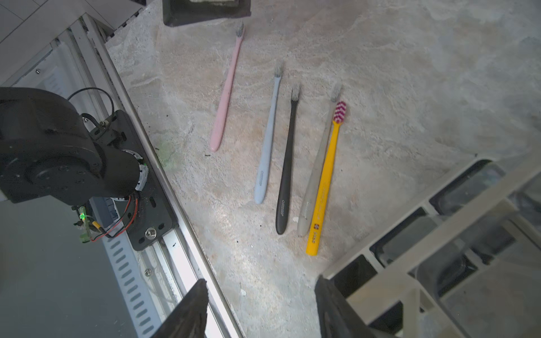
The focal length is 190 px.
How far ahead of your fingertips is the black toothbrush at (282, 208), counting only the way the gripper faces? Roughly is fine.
roughly 0.14 metres
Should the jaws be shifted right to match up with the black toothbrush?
yes
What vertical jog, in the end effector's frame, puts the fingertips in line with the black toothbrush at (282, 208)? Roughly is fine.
down by 0.05 metres
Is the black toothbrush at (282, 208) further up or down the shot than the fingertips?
up
